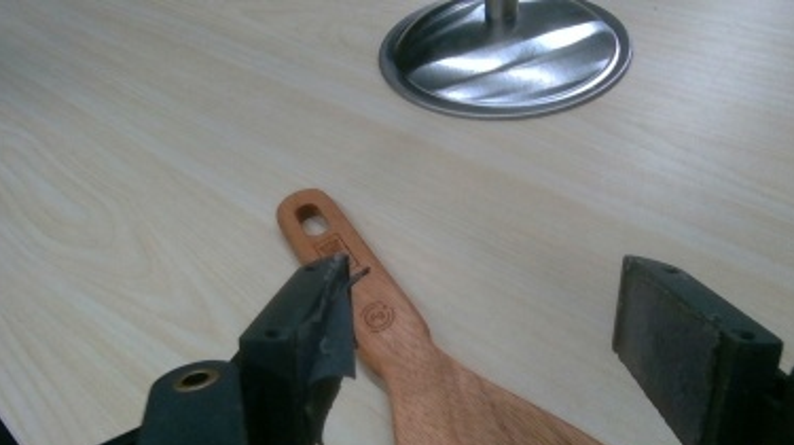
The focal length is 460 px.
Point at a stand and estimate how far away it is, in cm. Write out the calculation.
Position in the image: (509, 54)
Edges: (380, 60), (629, 60)
Size in pixels = 629 - 380 = 249 px
Real size ≈ 14.2 cm
Distance from the camera = focal length · real size / size in pixels = 460 · 14.2 / 249 = 26.2 cm
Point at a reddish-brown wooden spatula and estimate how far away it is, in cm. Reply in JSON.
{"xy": [418, 359], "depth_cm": 14.3}
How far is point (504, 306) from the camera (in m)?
0.164
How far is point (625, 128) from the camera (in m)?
0.220
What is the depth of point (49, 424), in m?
0.151
